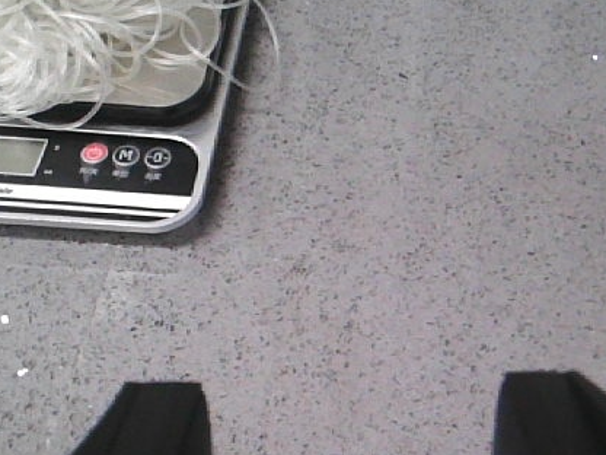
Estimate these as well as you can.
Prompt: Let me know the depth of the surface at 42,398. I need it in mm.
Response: 290 mm

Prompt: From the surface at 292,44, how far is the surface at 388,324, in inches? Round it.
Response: 7 in

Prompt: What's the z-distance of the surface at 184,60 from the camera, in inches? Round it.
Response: 14 in

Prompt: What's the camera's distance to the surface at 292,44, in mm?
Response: 406 mm

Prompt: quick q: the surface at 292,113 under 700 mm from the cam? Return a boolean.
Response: true

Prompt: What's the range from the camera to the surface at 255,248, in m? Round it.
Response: 0.33 m

